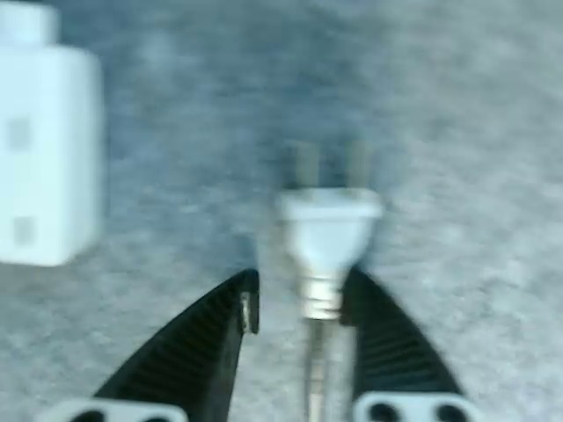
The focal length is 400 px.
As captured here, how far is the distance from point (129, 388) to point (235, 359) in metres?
0.031

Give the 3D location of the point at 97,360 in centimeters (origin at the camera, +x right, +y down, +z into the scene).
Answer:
(-7.0, 5.4, 14.4)

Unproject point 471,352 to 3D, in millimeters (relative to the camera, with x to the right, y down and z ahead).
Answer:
(65, 51, 144)

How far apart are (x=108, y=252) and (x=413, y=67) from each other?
108 millimetres

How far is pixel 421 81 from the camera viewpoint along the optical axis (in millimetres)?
110

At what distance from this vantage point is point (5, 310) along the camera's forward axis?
13.5 centimetres

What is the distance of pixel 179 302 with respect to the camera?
13.5 cm

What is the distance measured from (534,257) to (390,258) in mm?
47

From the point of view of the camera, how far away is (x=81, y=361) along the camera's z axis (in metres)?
0.144

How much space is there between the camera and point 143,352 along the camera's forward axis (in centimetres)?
9.1

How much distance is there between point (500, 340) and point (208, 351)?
10.7 centimetres

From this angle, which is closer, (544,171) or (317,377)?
(544,171)

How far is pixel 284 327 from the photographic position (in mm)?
139

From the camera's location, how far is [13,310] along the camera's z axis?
0.135 metres

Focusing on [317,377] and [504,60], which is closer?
[504,60]

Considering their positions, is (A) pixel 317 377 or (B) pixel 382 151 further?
(A) pixel 317 377

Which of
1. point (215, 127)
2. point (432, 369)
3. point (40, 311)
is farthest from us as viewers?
point (40, 311)

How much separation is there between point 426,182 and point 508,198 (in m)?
0.026

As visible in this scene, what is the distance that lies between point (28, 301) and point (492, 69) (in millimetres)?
160

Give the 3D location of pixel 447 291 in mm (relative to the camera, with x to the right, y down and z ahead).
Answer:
(53, 27, 135)

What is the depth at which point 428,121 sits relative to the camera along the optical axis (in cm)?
11.4

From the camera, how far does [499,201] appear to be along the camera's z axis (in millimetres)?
123

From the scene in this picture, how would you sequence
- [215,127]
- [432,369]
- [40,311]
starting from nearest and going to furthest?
1. [432,369]
2. [215,127]
3. [40,311]
